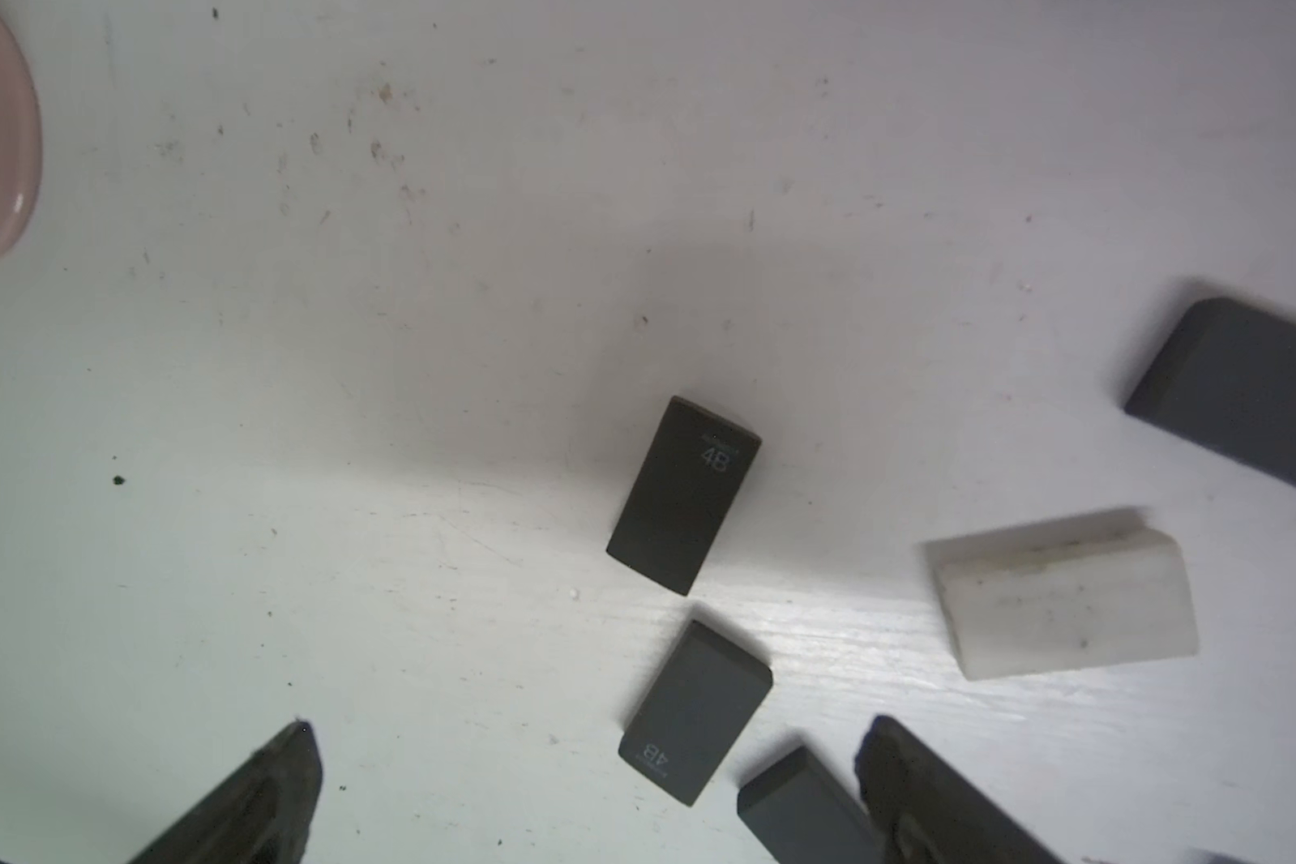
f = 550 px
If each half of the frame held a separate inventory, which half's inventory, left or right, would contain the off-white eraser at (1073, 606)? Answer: Right.
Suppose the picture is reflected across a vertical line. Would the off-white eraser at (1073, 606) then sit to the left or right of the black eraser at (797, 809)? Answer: Left.
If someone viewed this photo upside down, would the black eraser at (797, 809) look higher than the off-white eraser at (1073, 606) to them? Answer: Yes.
